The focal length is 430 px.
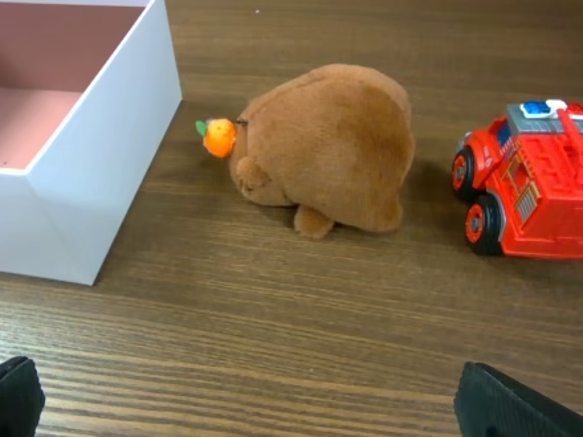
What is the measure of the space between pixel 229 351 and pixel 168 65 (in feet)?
0.73

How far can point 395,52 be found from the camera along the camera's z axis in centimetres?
42.2

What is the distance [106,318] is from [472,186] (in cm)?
23.1

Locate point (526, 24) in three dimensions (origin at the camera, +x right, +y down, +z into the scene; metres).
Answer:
(0.237, -0.197, 0.463)

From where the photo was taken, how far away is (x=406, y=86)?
1.265ft

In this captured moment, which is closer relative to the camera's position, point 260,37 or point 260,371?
point 260,371

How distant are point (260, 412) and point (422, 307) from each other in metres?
0.10

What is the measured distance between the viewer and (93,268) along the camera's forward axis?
24.4 centimetres

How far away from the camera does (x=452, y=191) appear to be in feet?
1.00

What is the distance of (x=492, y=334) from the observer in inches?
9.35

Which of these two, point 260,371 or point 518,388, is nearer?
point 518,388

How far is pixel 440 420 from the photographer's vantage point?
20.7cm

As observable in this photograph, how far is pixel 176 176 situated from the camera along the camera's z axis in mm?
305

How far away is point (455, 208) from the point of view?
11.59 inches

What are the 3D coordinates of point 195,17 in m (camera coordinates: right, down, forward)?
(-0.106, -0.220, 0.464)

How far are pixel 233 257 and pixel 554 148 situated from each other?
0.590ft

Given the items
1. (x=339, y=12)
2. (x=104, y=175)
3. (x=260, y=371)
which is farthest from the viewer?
(x=339, y=12)

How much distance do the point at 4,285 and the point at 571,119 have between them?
0.33m

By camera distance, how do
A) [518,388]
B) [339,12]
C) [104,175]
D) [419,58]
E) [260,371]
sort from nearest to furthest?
[518,388] → [260,371] → [104,175] → [419,58] → [339,12]

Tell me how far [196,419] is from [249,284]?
0.08 meters

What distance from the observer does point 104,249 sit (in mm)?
254

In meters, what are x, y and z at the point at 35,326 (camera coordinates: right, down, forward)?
(-0.143, 0.060, 0.225)
